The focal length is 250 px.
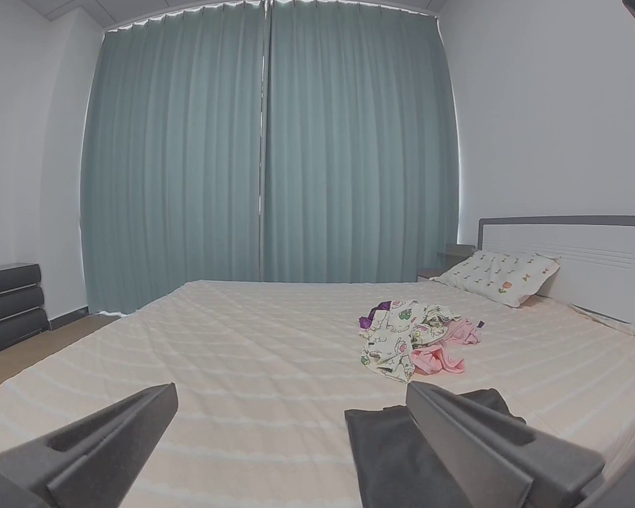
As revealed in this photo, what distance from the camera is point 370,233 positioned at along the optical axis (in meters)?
1.947

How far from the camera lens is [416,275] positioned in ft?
6.701

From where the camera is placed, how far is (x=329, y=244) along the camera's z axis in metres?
1.916

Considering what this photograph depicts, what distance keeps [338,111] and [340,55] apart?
1.786 ft

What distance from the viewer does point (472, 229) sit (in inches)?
71.61

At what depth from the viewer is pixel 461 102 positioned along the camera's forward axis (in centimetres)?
181.3

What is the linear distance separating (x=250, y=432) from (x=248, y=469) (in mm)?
74

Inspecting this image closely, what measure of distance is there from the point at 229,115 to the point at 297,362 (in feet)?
6.215

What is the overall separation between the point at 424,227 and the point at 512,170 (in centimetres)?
80.7

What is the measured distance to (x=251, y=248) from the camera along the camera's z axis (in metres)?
1.844

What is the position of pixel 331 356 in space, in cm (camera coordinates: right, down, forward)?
(3.9, 26.5, 62.1)

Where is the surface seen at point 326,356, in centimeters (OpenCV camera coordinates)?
(2.7, 26.3, 61.9)

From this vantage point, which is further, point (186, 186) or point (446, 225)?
point (446, 225)

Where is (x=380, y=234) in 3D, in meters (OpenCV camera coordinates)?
(0.495, -0.155, 1.959)

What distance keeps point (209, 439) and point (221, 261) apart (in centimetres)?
164.6

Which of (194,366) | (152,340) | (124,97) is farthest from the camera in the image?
(124,97)

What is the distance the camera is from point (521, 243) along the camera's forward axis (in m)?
1.292

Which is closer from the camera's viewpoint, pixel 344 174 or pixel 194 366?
pixel 194 366

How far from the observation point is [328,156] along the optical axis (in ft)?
6.109

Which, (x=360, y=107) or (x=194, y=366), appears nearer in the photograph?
(x=194, y=366)

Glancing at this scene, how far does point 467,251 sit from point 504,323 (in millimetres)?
1065

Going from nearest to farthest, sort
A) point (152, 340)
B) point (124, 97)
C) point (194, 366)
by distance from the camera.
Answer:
point (194, 366), point (152, 340), point (124, 97)

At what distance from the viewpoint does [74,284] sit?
157.2 cm
